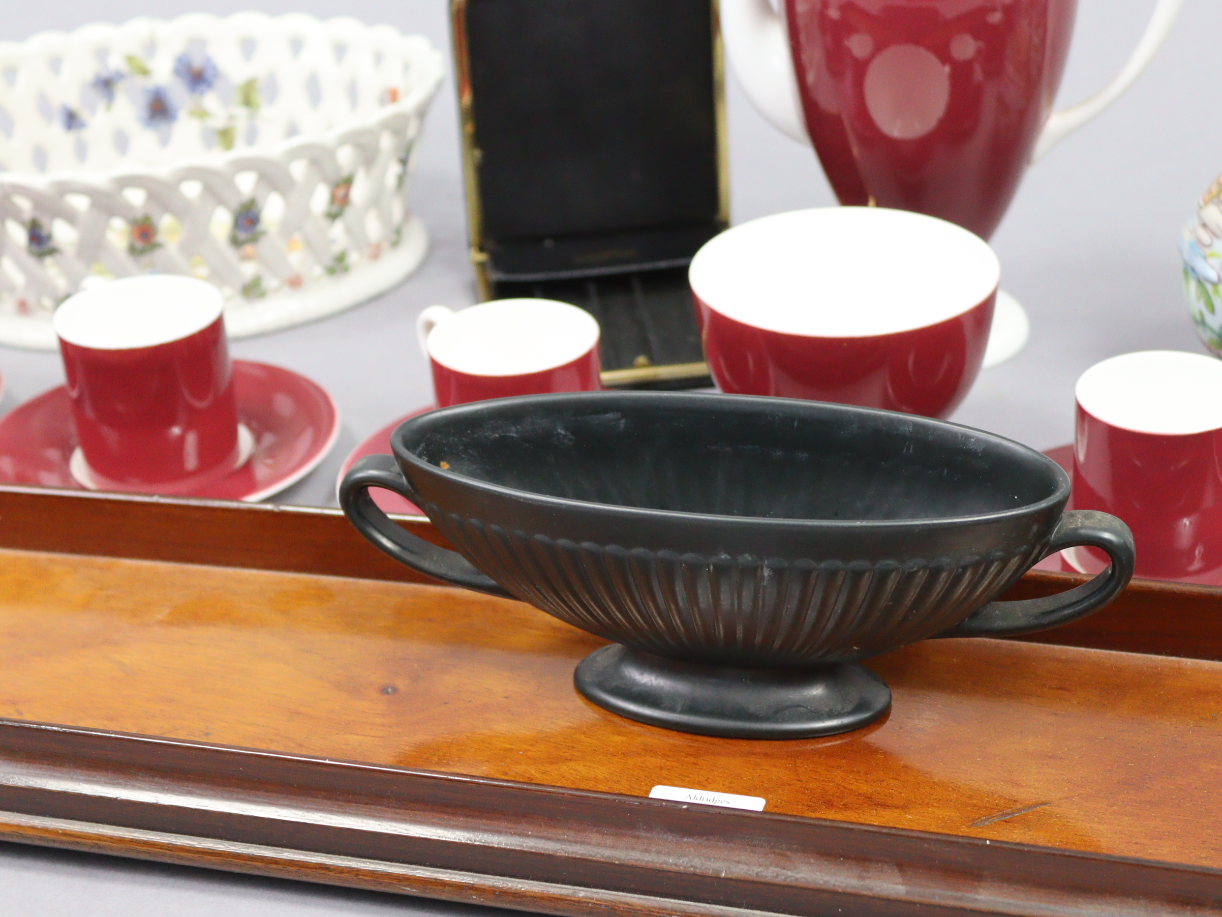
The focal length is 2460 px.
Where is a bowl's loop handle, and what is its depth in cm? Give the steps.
Pixel: (1071, 598)
Opposite edges: (946, 638), (1129, 532)
Size in pixels = √((1129 - 946)² + (638 - 532)²) = 211 px
Physical size ≈ 6.7 cm
Depth = focal length × physical size / size in pixels = 2460 × 6.7 / 211 = 78.1 cm
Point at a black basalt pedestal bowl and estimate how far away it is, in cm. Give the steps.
Pixel: (734, 544)
Opposite edges: (346, 507), (1127, 580)
Size in pixels = √((1127 - 346)² + (580 - 507)²) = 784 px
Physical size ≈ 25.2 cm
Depth = focal length × physical size / size in pixels = 2460 × 25.2 / 784 = 79.1 cm
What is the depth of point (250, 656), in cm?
86.1
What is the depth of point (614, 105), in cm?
118.3
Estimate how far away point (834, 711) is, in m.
0.81
